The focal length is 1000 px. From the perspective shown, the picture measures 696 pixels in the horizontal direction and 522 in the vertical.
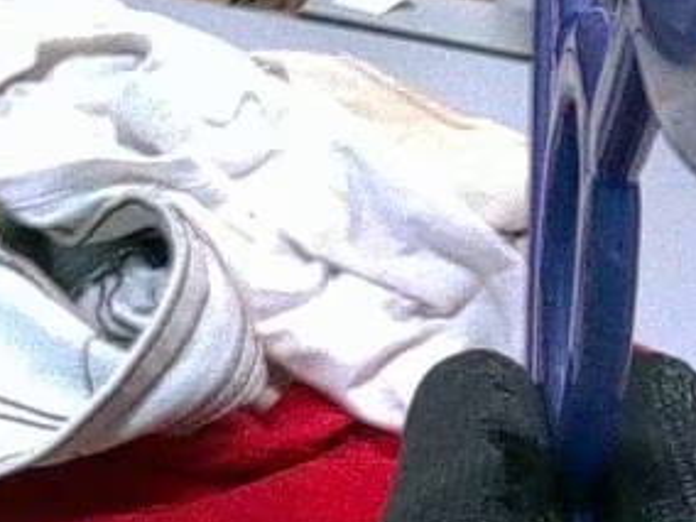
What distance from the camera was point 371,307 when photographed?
12.71 inches

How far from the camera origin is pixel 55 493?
248 mm

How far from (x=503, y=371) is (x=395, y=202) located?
0.263 m

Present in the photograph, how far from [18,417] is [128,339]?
37 mm

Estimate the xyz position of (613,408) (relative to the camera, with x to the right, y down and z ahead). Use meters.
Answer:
(0.020, 0.011, 0.073)

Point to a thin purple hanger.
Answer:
(562, 50)

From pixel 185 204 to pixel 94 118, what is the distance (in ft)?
0.244

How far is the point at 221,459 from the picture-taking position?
0.260 meters

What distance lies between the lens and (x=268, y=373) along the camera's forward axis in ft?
0.964

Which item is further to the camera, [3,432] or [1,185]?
[1,185]

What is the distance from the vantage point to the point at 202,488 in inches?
10.13

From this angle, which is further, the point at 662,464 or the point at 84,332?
the point at 84,332

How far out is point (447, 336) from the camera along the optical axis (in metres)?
0.327

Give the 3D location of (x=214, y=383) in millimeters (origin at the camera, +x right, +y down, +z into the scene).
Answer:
(-33, 31, 252)

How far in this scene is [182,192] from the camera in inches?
12.20

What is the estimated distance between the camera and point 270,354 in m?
0.300

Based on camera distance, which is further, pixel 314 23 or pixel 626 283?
pixel 314 23

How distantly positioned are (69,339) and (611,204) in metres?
0.210
